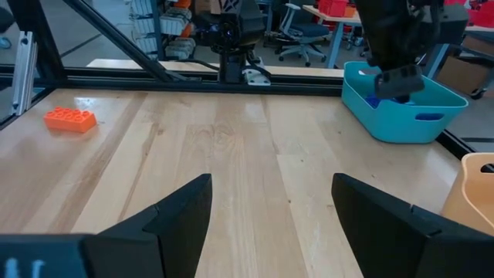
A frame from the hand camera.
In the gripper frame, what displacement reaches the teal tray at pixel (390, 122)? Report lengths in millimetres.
right: 211mm, down: 56mm, forward: 279mm
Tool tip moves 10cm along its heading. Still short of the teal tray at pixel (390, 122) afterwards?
yes
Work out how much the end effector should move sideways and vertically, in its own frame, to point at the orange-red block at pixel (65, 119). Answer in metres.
left: 0.287m, down: 0.046m
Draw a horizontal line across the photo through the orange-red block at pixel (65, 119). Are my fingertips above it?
no
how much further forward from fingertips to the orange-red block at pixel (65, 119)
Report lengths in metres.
0.264m
